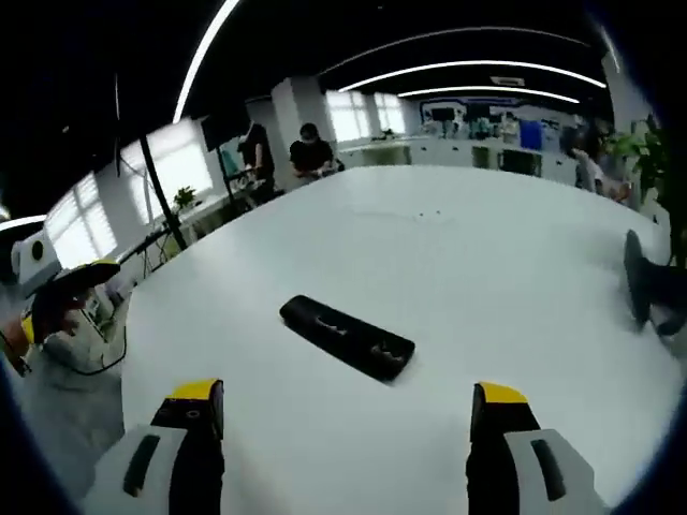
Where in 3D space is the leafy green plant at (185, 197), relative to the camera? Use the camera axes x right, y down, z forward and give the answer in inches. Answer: (-74.6, -35.1, 81.8)
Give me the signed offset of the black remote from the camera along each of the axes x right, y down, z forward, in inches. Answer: (0.6, 2.4, 7.2)
